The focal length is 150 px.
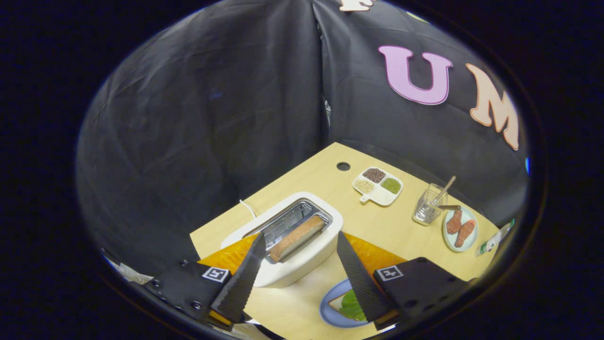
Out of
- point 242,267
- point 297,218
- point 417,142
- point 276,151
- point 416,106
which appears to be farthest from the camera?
point 276,151

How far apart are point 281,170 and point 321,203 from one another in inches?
22.35

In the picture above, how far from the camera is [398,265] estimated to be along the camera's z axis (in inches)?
2.55

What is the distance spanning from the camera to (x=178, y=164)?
1.412ft

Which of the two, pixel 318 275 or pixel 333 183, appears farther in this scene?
pixel 333 183

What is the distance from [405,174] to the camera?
0.546 meters

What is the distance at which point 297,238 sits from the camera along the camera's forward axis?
17.9 centimetres

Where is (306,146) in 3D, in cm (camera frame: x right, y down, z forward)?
(0.0, -18.9, 83.6)

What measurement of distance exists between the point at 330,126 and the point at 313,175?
1.323 feet

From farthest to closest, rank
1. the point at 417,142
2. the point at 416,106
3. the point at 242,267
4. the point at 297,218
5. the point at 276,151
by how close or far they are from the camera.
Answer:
the point at 276,151, the point at 417,142, the point at 416,106, the point at 297,218, the point at 242,267

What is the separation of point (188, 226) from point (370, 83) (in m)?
1.132

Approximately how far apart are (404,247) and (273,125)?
2.367ft

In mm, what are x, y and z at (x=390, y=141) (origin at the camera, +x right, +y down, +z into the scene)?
(395, -184, 636)

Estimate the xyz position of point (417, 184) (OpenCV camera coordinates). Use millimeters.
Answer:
(436, 37, 496)

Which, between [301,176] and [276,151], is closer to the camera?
[301,176]

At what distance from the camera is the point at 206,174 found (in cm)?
54.1

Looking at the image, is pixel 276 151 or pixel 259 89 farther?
pixel 276 151

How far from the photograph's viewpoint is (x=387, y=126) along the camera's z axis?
60.2 centimetres

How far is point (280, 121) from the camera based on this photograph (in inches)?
26.03

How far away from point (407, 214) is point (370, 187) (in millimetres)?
167

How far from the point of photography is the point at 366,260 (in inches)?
3.36

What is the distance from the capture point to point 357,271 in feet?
0.259

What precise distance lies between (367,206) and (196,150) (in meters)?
0.640
